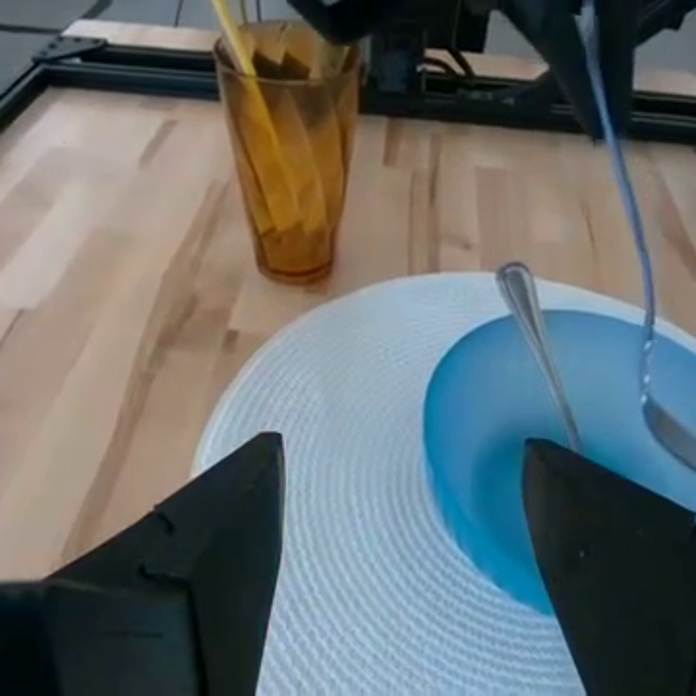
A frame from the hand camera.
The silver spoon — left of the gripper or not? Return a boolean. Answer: False
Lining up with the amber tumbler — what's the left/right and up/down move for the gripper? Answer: Left by 53 millimeters, up by 45 millimeters.
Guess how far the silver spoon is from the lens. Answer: 349 millimeters.
